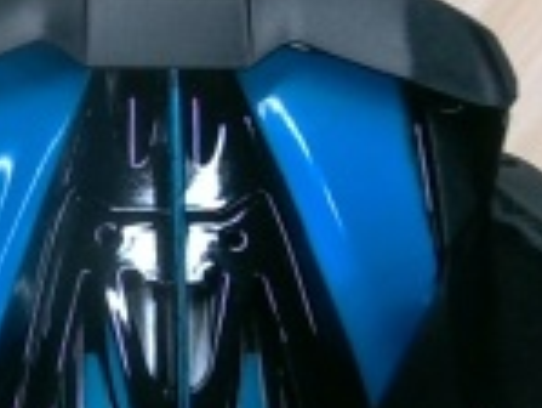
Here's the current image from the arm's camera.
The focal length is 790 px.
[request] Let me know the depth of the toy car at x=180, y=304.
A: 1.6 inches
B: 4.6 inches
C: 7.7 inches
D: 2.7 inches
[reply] D
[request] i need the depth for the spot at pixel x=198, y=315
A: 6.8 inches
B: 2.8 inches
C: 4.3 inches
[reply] B
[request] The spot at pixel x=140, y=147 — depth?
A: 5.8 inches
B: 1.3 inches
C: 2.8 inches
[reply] C
